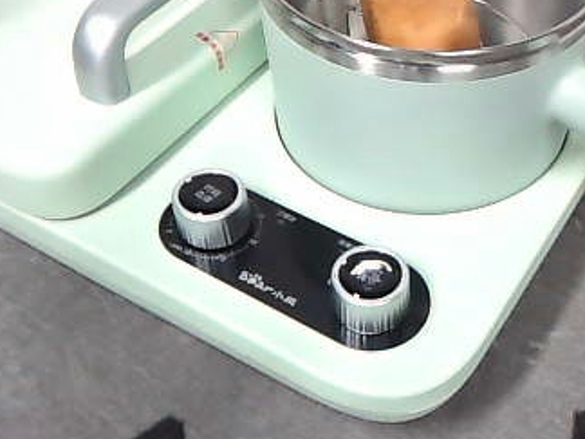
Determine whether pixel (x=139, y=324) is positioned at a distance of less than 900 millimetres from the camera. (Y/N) Y
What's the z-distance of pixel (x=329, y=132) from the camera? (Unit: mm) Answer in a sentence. Pixel (x=329, y=132) has a depth from the camera of 364 millimetres.
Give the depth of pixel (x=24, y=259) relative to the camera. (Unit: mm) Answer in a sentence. From the lens, pixel (x=24, y=259) is about 449 millimetres away.
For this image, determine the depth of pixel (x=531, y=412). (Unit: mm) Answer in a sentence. Along the camera's viewing axis, pixel (x=531, y=412) is 366 millimetres out.
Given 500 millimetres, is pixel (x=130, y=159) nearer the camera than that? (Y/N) Y
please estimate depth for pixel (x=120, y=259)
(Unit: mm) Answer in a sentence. From the viewpoint of this photo, pixel (x=120, y=259) is 372 millimetres away.
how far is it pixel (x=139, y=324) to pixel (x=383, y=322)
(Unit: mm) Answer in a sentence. The vector from pixel (x=139, y=324) to pixel (x=383, y=322) has a length of 141 millimetres.
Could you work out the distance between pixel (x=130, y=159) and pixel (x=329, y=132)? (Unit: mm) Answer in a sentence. The 3D distance between pixel (x=130, y=159) and pixel (x=329, y=132) comes to 97 millimetres.
